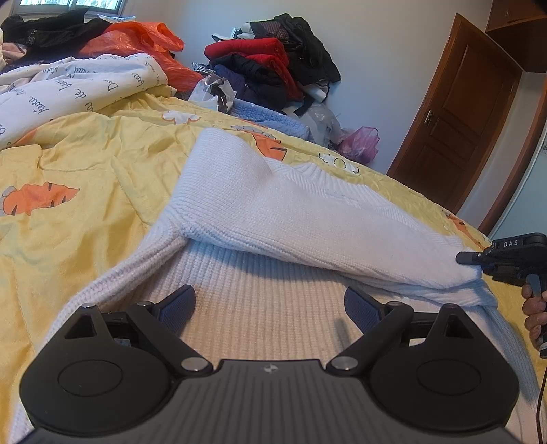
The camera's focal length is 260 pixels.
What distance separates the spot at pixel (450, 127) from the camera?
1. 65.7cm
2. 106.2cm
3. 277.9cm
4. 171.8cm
4.
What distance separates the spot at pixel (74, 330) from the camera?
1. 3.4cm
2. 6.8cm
2.
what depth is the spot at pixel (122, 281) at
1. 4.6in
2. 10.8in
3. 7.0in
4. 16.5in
1.
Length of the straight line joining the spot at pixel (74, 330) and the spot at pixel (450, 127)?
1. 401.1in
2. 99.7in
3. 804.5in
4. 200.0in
2.
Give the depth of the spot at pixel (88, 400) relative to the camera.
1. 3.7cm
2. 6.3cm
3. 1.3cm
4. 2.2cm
1.
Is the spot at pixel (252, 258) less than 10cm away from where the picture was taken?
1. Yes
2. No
2.
